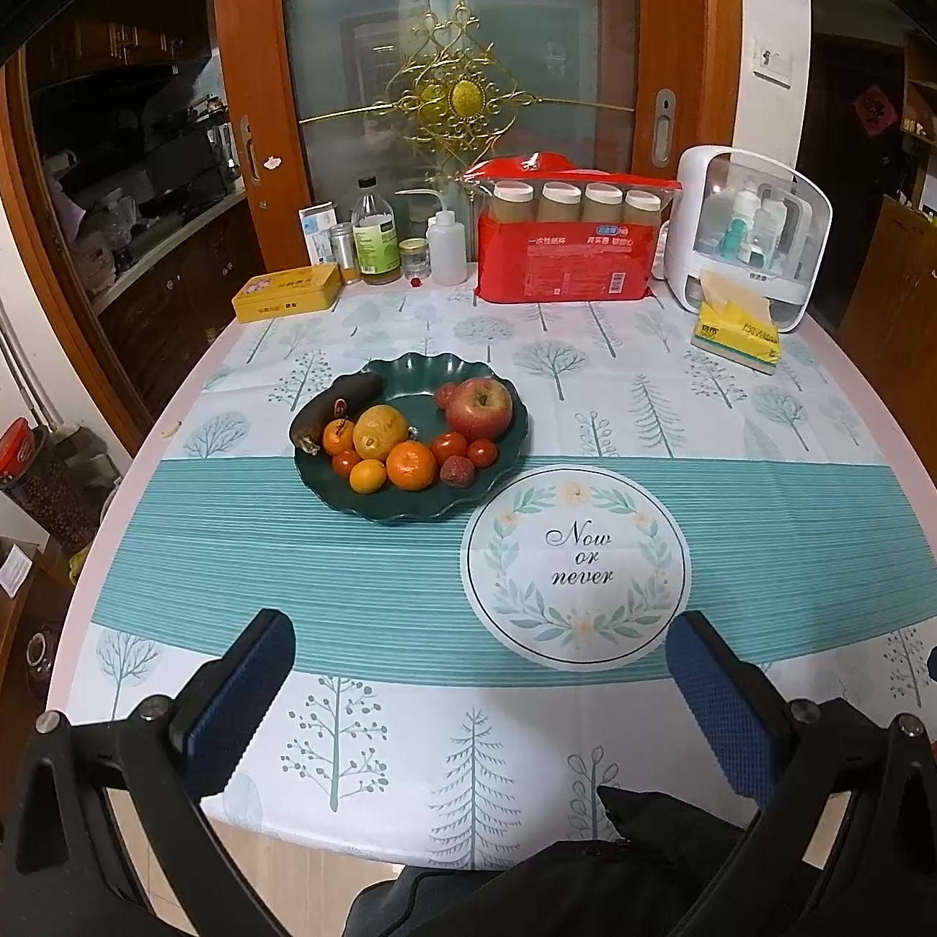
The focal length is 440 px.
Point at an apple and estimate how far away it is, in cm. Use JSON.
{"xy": [479, 411], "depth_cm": 41.3}
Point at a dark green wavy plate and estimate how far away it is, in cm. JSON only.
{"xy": [415, 375], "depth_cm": 51.4}
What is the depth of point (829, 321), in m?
1.769
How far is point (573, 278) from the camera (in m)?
0.614
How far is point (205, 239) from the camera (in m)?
1.425
